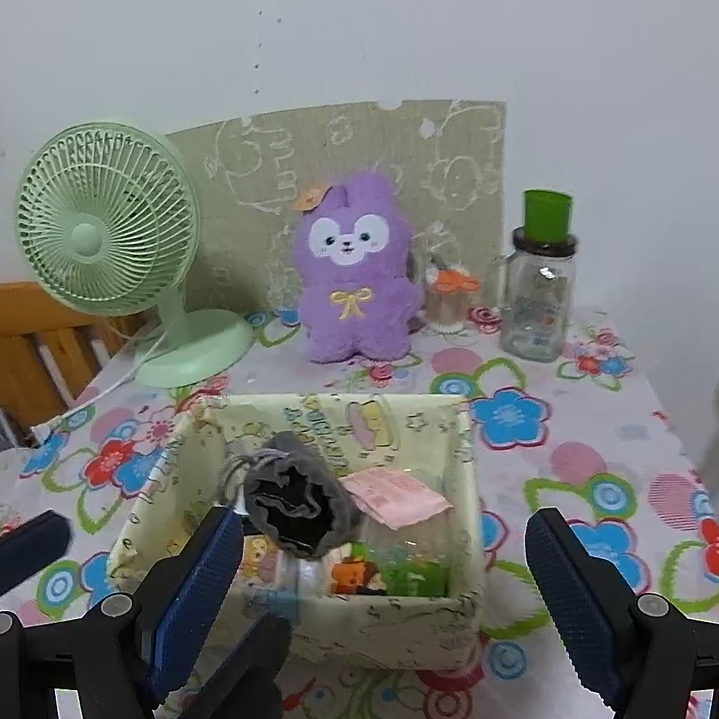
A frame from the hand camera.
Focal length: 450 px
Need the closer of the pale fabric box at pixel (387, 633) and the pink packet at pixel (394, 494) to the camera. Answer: Pretty sure it's the pale fabric box.
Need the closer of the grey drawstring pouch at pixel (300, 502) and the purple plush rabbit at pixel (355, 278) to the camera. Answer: Pretty sure it's the grey drawstring pouch.
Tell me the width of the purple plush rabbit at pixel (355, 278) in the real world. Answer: I'd say 12.7 centimeters.
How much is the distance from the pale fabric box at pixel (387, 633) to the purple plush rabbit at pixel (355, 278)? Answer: ~37.4 centimeters
